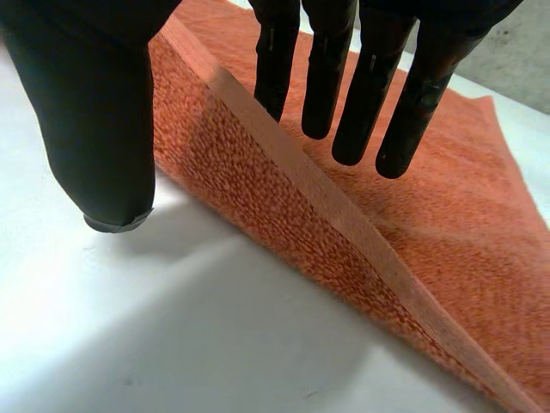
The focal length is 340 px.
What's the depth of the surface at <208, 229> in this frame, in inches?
~5.1 in.
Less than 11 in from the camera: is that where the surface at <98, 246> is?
Yes.
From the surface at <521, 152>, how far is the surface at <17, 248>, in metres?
~0.380 m.
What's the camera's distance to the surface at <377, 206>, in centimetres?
~17.4 cm.
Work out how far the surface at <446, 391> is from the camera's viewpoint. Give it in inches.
~4.2 in.
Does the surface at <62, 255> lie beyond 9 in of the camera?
No.
